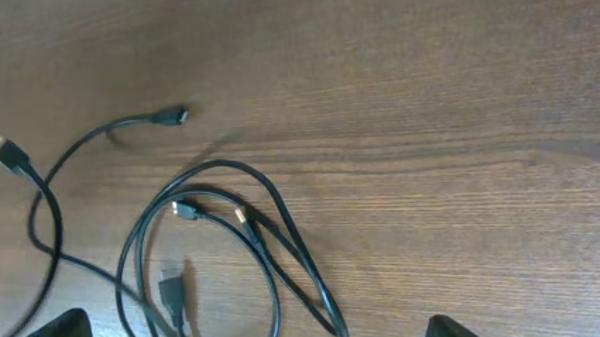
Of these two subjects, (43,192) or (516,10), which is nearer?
(516,10)

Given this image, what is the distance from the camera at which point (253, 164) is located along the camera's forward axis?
1.280ft

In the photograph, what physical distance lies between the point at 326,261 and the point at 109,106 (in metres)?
0.270

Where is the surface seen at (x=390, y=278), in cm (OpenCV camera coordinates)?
(6.6, 8.1, 34.5)

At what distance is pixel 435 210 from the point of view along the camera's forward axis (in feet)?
1.103

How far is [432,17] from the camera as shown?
1.130 ft

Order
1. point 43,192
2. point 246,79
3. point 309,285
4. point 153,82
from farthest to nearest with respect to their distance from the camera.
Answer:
point 43,192, point 153,82, point 246,79, point 309,285

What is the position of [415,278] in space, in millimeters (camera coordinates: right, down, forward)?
(83, 79, 339)

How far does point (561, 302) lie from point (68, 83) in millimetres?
485

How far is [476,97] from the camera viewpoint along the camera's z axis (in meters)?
0.331

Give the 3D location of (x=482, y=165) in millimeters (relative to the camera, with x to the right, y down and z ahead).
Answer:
(125, -2, 327)

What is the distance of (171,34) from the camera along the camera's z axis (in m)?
0.429

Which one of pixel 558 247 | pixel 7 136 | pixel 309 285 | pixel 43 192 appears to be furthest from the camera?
pixel 7 136

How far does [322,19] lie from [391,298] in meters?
0.225

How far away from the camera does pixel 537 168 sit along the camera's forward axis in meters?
0.315

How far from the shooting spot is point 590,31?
309 mm

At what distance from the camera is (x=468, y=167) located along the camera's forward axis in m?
0.330

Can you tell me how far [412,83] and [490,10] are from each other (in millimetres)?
71

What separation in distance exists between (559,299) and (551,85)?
0.457 ft

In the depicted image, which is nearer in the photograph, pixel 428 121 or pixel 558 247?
pixel 558 247

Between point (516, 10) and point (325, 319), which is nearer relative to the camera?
point (516, 10)

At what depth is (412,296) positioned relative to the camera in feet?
1.112

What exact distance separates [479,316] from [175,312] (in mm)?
253
